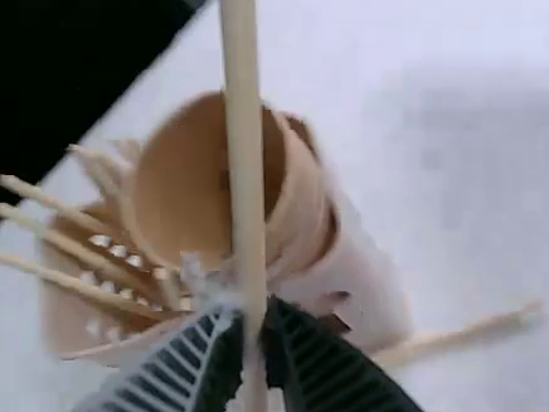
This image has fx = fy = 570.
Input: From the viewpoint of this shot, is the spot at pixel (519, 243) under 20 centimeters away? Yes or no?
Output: No
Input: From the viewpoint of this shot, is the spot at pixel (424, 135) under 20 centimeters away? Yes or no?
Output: No
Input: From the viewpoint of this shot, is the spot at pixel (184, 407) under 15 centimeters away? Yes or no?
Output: Yes
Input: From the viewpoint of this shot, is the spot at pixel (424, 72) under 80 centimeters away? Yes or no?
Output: Yes
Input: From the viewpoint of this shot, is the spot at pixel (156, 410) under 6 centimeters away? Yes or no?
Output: No
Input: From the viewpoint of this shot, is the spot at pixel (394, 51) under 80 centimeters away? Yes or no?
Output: Yes
